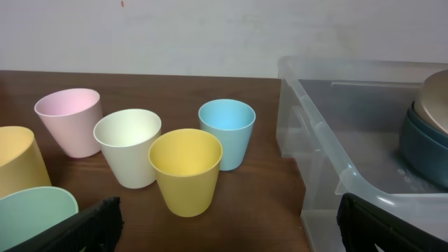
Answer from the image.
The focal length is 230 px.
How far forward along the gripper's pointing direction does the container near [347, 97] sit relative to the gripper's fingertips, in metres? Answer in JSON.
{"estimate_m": 0.288}
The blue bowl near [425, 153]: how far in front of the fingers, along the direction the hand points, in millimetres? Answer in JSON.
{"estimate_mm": 188}
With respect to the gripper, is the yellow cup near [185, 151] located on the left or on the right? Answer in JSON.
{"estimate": "left"}
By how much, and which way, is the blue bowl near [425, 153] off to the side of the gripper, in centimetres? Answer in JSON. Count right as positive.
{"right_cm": 27.2}
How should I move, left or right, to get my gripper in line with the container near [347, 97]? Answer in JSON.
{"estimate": "right"}
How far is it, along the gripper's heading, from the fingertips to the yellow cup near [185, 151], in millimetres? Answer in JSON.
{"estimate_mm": 166}
